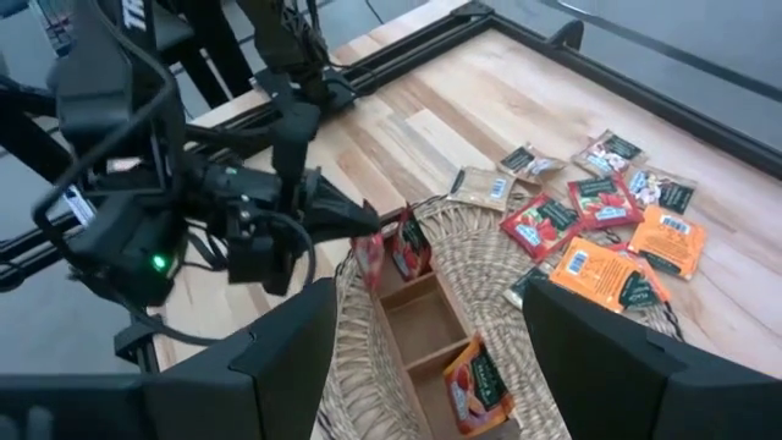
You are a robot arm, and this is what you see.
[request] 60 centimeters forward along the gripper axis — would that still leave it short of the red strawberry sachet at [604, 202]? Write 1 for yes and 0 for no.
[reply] 0
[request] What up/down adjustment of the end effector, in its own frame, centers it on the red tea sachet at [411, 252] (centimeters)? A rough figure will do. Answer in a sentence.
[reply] The up/down move of the end effector in its own frame that lines it up with the red tea sachet at [411, 252] is 12 centimeters down.
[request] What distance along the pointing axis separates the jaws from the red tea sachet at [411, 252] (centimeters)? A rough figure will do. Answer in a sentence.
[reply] In the gripper's forward direction, the gap from the tips to the red tea sachet at [411, 252] measures 29 centimeters.
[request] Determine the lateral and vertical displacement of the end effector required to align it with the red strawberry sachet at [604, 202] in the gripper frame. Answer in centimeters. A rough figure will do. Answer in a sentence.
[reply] Aligning the claw with the red strawberry sachet at [604, 202] in the gripper frame takes 24 centimeters right and 9 centimeters down.
